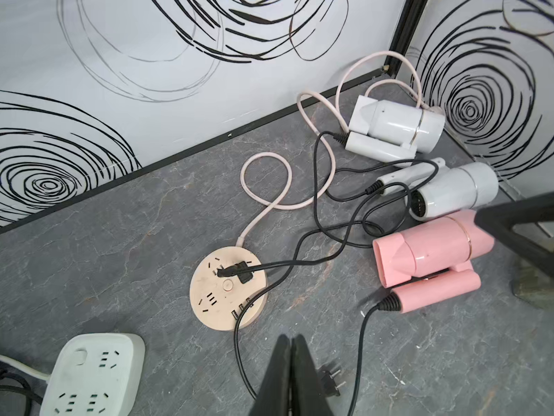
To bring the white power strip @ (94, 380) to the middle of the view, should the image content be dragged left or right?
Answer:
right
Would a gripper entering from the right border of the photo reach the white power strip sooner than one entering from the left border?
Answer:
no
